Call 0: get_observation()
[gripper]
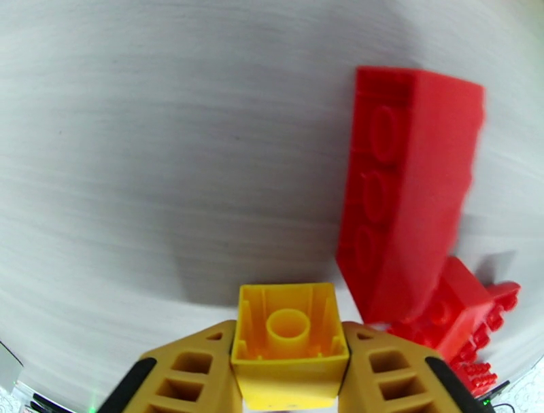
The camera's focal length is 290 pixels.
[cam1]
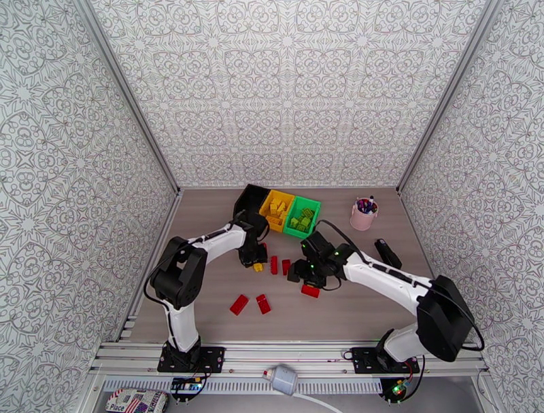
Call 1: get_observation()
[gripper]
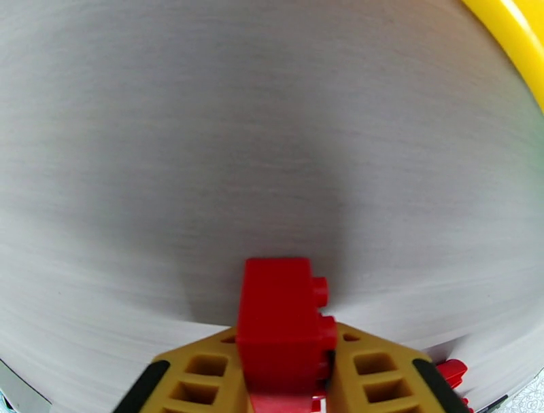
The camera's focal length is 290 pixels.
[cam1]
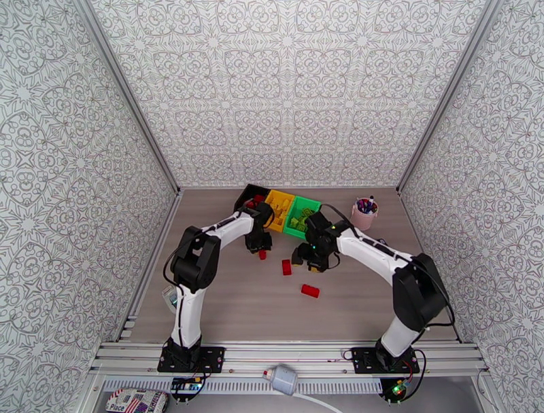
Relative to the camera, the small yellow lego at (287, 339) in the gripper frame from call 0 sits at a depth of 7 cm.
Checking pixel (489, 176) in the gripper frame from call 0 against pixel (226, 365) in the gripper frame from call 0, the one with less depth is pixel (226, 365) in the gripper frame from call 0.
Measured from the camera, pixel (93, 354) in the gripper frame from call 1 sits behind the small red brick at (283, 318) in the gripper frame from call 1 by 4 cm.
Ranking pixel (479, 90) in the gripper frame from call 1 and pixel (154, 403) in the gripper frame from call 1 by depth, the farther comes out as pixel (479, 90) in the gripper frame from call 1.
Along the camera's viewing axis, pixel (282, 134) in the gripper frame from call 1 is 7 cm out.
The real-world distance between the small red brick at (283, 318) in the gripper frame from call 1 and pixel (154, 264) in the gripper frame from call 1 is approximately 4 cm.
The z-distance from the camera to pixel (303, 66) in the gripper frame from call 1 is 6 cm.
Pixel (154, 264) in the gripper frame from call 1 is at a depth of 8 cm.
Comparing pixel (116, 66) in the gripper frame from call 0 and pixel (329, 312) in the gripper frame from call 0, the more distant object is pixel (329, 312) in the gripper frame from call 0.
